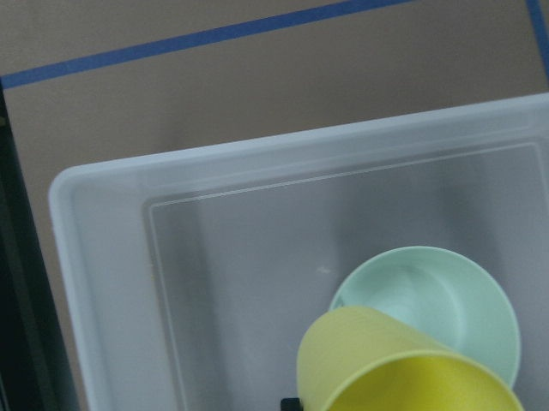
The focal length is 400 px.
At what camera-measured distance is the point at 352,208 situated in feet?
0.961

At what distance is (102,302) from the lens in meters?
0.211

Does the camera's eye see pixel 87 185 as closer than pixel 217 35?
Yes

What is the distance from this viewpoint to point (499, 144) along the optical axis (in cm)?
29.5

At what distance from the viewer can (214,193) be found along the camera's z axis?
0.291m

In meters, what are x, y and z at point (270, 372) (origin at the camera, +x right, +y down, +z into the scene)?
(-0.003, 0.120, 0.290)

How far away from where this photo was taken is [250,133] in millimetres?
294

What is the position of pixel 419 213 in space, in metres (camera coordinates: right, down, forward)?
(0.107, 0.005, 0.294)

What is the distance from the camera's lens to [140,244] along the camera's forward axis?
0.285m

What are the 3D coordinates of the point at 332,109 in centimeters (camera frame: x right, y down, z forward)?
(4.3, -7.3, 29.6)

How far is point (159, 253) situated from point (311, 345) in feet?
0.477

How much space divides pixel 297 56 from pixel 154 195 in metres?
0.146

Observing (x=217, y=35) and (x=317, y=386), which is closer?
(x=317, y=386)

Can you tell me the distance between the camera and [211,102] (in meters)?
0.294

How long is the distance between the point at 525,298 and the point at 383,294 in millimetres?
107

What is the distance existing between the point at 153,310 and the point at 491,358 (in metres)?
0.236

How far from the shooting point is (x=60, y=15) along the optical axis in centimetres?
29.2

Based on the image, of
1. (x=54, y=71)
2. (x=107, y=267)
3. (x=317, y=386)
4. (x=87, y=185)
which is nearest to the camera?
(x=317, y=386)

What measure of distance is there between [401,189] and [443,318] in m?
0.097

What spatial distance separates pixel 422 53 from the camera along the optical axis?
0.298 metres

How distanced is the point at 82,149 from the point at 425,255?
0.257m

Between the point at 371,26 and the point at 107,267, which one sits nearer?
the point at 107,267

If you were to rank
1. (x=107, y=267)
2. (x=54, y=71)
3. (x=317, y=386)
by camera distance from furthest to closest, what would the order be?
1. (x=54, y=71)
2. (x=107, y=267)
3. (x=317, y=386)
